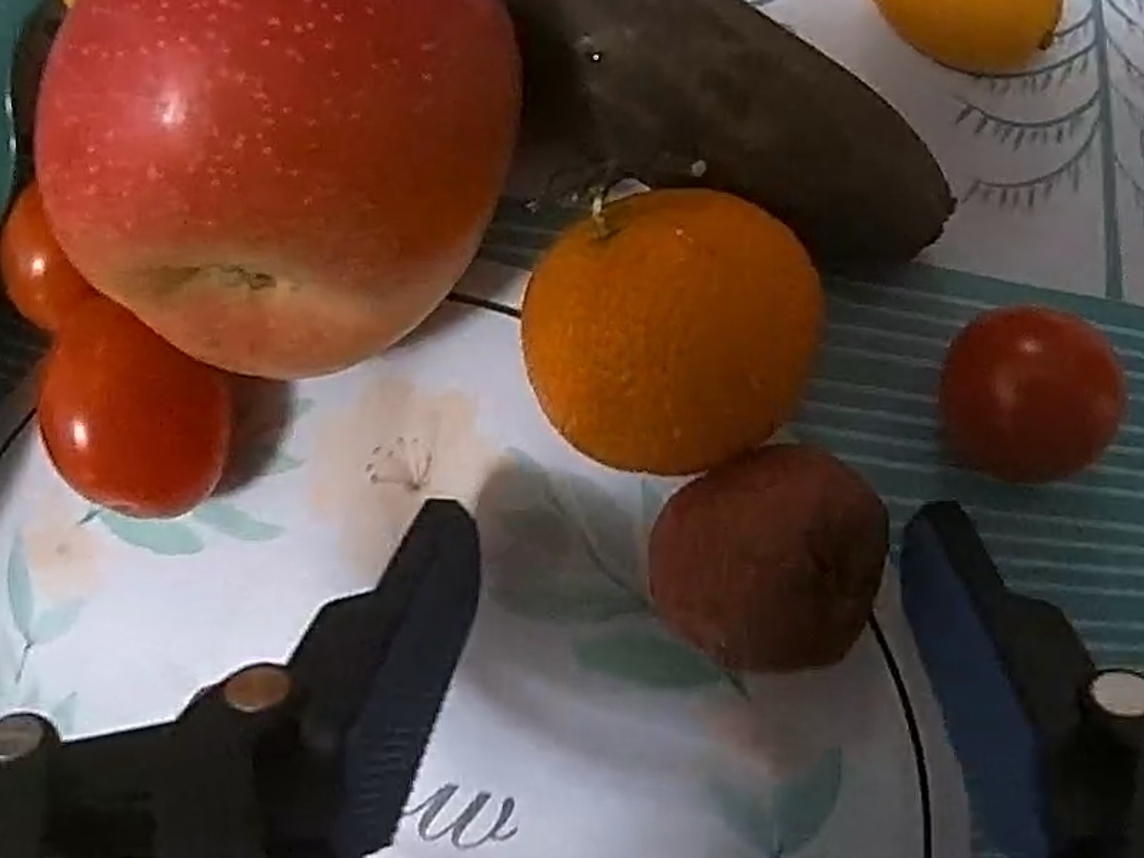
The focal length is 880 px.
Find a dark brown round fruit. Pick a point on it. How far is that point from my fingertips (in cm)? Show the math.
Where the fingertips would meet: at (677, 527), depth ≈ 13.1 cm
Dark brown round fruit: at (767, 551), depth ≈ 10.3 cm
Forward = object depth - fingertip depth = 10.3 - 13.1 = -2.8 cm
Right of the fingertips ≈ 1.1 cm
Down from the fingertips ≈ -0.4 cm
Total distance = sqrt(forward^2 + right^2 + down^2) = sqrt((-2.8)^2 + 1.1^2 + (-0.4)^2) = 3.0 cm
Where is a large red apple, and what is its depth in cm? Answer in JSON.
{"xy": [274, 126], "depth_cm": 8.4}
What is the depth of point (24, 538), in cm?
12.5
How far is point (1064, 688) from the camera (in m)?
0.074
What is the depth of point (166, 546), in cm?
12.7
